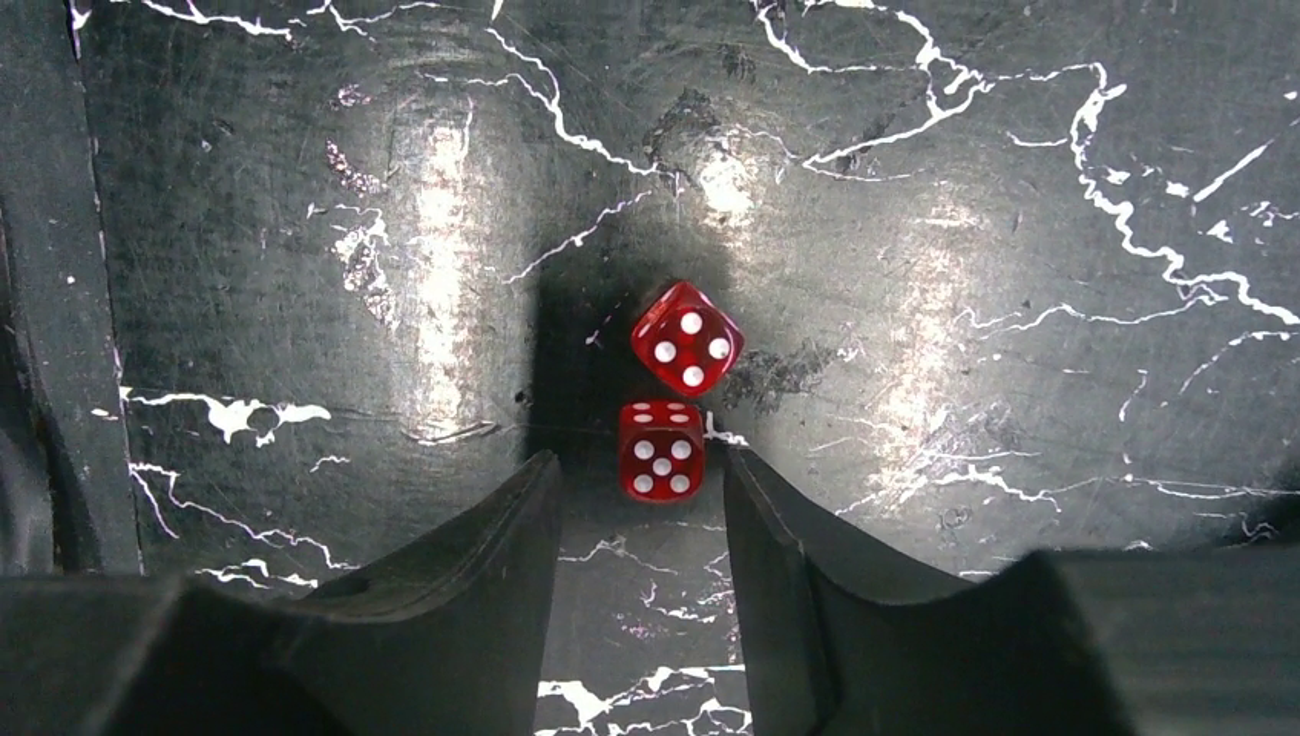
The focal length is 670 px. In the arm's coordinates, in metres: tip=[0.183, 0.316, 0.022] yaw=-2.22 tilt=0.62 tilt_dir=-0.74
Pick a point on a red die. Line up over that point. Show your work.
Red die: pixel (689, 341)
Spot straight below the gripper: (642, 459)
Error right in the image ~ 0.009 m
Error up in the image ~ 0.029 m
Image right, in the arm's axes = (cos(yaw), sin(yaw)) = (cos(-2.22), sin(-2.22)) = (-0.605, -0.797)
Image up, in the arm's axes = (-sin(yaw), cos(yaw)) = (0.797, -0.605)
Move = error right * image right + error up * image up = 0.009 * (-0.605, -0.797) + 0.029 * (0.797, -0.605) = (0.018, -0.025) m
Goal = tip + move = (0.183, 0.316) + (0.018, -0.025) = (0.201, 0.291) m
Distance to move = sqrt(0.018**2 + (-0.025)**2) = 0.031 m
Lined up before moving (within 0.02 m)? 0.031 >= 0.02, so no
